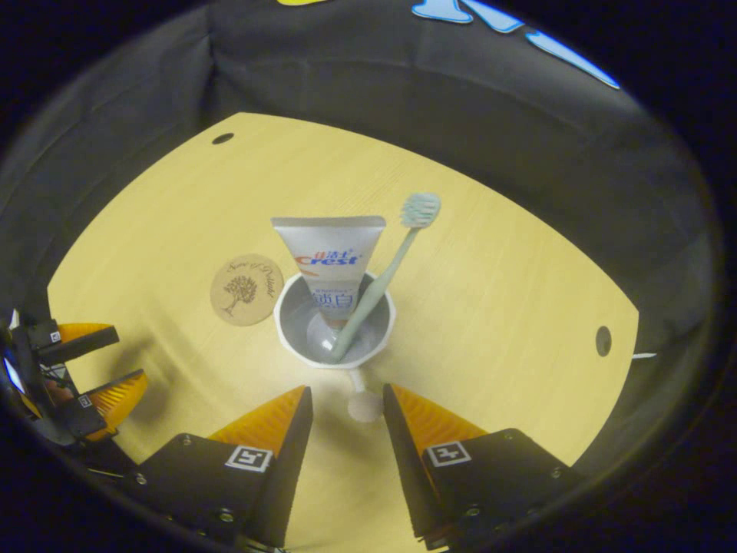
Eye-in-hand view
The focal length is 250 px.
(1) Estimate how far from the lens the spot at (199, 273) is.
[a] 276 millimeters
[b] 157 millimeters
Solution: a
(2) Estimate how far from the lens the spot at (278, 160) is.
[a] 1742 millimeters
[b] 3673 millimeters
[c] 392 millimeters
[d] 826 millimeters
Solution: c
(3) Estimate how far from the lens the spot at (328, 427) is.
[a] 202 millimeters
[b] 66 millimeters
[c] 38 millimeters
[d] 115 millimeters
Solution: a
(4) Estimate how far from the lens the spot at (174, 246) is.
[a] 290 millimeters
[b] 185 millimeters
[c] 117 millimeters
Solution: a
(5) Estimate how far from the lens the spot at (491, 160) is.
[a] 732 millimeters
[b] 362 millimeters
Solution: b
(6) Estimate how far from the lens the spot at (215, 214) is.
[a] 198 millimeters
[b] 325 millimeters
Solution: b
